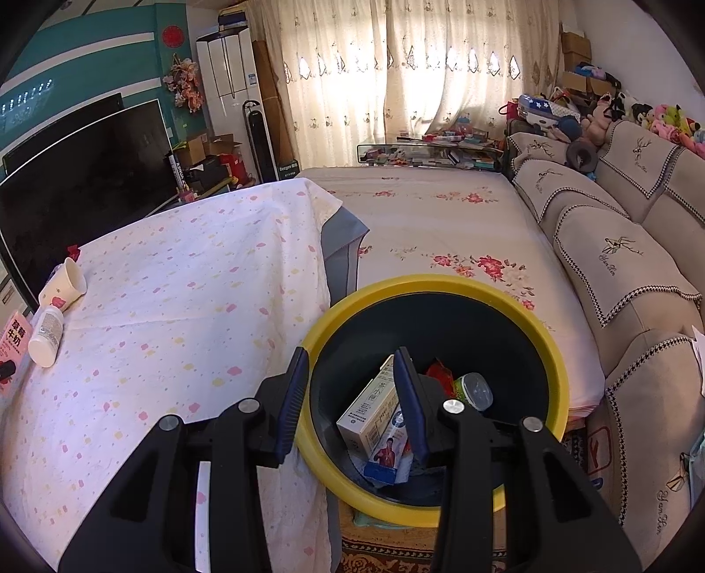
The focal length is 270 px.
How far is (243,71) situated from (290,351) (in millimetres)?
2663

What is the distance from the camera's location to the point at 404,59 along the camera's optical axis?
176.6cm

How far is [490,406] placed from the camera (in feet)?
0.872

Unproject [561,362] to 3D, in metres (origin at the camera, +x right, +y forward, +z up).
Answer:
(0.178, 0.170, -0.062)

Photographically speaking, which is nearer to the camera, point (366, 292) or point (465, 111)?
point (366, 292)

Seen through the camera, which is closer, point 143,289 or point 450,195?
point 143,289

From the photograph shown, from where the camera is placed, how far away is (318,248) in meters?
0.310

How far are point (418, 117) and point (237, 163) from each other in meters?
1.722

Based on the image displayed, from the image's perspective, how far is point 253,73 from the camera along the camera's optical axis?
1.763m

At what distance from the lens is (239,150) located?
203.5 cm

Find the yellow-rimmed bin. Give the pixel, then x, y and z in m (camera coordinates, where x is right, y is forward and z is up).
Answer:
[551, 353], at (0.173, 0.180, -0.056)

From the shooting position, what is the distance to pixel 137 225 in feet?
1.204

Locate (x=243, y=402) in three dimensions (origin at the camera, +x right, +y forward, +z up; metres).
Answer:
(-0.032, 0.073, -0.035)

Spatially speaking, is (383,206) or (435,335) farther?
(383,206)

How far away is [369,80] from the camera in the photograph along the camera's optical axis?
1.987 meters

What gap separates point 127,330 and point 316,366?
195mm

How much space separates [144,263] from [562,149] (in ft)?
7.051

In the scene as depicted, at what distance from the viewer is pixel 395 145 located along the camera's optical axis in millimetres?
2167
